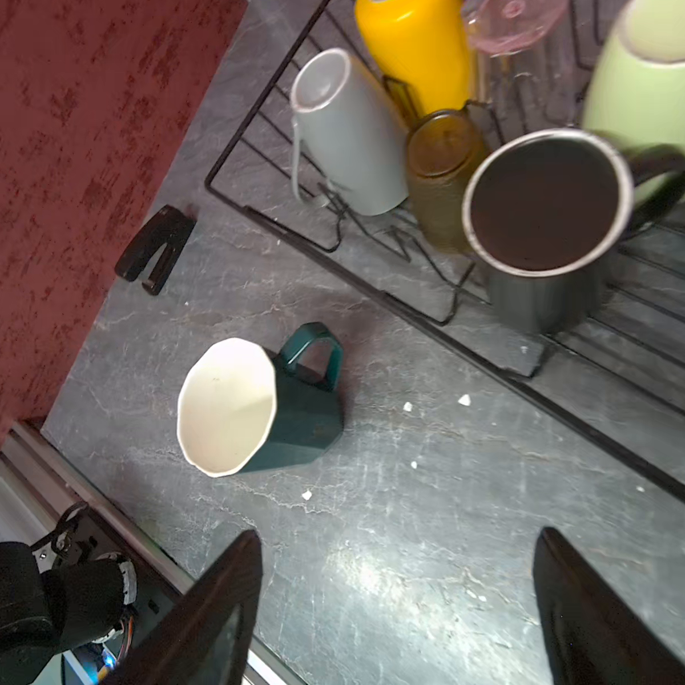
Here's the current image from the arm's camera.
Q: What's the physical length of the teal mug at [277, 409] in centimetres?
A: about 11.8 centimeters
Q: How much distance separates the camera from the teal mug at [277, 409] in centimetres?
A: about 23.6 centimeters
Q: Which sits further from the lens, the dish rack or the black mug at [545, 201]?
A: the dish rack
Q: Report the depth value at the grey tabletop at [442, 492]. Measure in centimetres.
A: about 29.5 centimeters
